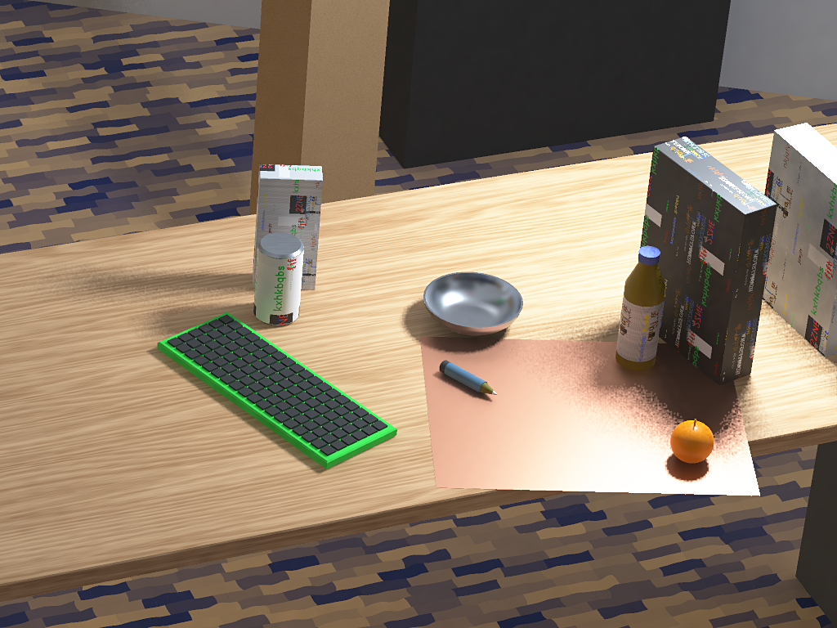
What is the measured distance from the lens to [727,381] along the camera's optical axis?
5.066 metres

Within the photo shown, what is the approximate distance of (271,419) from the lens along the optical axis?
4885 millimetres

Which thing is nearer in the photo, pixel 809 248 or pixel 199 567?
pixel 809 248

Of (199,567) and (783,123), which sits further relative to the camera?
(783,123)

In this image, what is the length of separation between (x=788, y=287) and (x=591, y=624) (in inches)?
43.76

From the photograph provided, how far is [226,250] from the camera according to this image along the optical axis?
5254mm

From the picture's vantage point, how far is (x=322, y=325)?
5112 mm

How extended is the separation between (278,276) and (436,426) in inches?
12.99

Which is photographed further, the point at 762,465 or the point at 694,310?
the point at 762,465

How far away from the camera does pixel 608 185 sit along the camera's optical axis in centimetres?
549.0

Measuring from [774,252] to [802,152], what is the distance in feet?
0.608

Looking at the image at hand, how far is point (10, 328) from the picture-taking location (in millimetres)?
5045

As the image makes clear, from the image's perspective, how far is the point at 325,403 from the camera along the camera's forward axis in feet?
16.147

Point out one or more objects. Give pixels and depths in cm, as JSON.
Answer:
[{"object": "bottle", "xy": [641, 312], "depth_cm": 502.1}]

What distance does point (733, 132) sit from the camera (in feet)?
24.684

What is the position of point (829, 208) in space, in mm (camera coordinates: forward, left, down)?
(5045, -582, -150)

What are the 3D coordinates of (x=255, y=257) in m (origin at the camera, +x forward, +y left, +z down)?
(5.147, 0.236, -0.082)

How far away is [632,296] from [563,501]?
1.427m
